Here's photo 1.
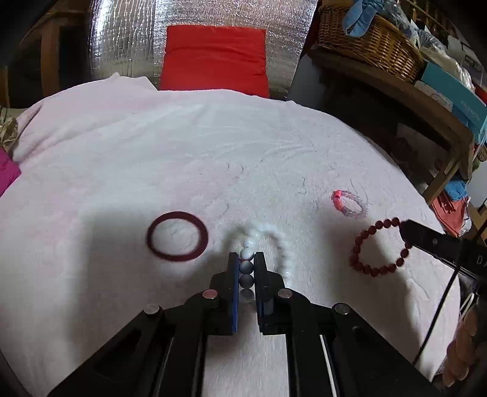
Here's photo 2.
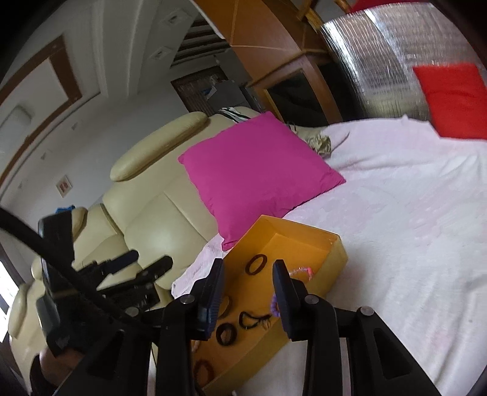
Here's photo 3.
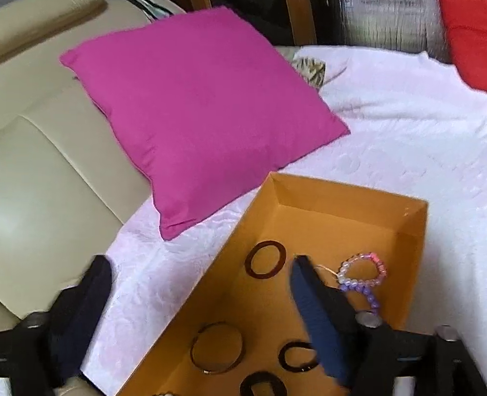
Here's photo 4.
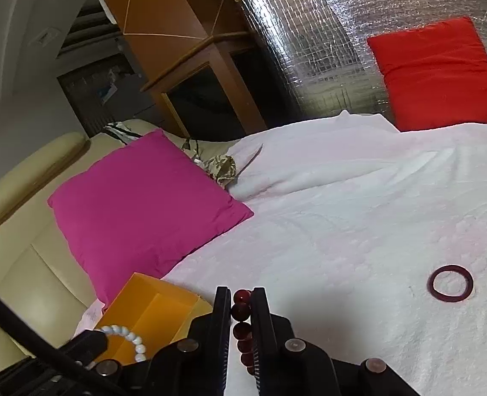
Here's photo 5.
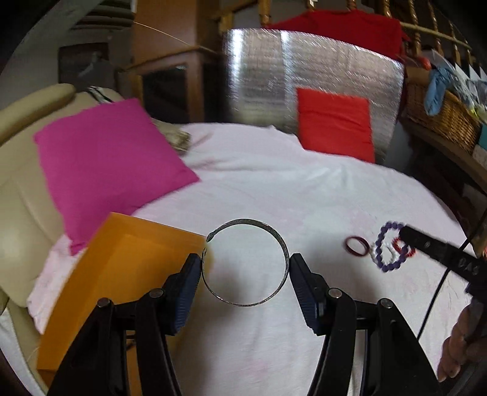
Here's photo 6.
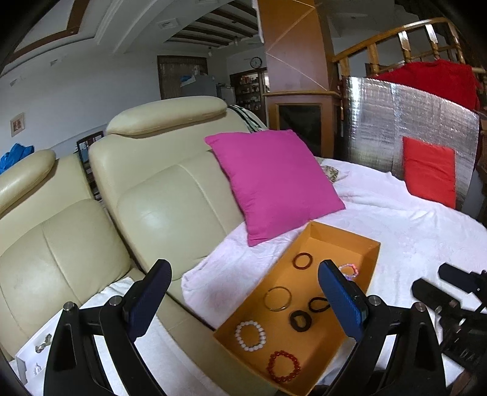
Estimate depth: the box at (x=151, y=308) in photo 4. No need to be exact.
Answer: roughly 413 mm
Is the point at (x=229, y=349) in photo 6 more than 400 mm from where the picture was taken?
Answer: no
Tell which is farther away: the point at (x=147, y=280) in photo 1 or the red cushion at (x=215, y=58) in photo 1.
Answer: the red cushion at (x=215, y=58) in photo 1
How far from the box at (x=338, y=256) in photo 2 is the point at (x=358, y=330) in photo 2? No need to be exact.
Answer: roughly 201 mm
